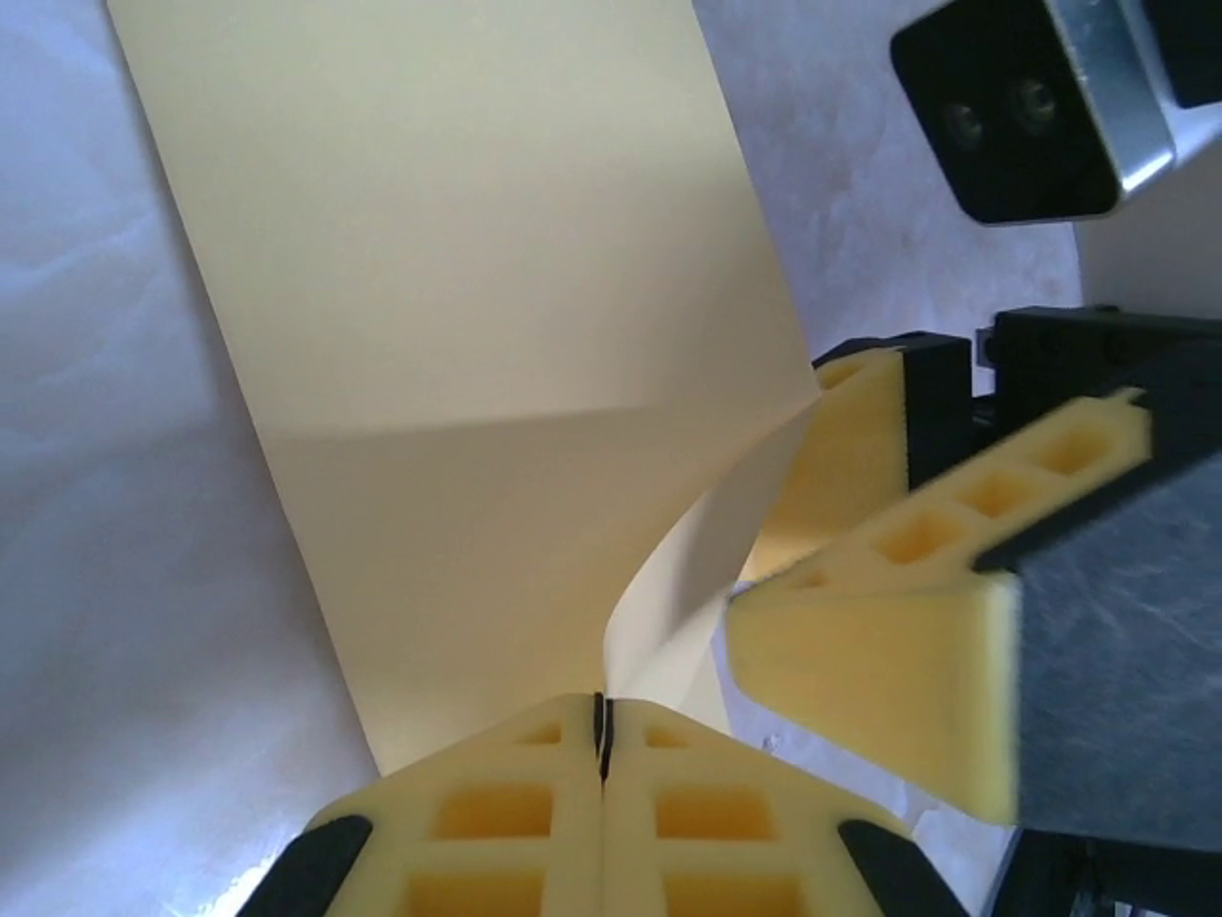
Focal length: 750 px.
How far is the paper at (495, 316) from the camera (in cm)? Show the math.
Physical size ≈ 9.8 cm
Edge pixels: (249, 401), (762, 224)
Size in the image = √((762 − 249)² + (401 − 224)²) = 543 px
Depth = focal length × physical size / size in the image = 750 × 9.8 / 543 = 13.5 cm
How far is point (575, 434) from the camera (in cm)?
13.5
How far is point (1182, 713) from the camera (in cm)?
9.1
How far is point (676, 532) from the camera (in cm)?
13.5
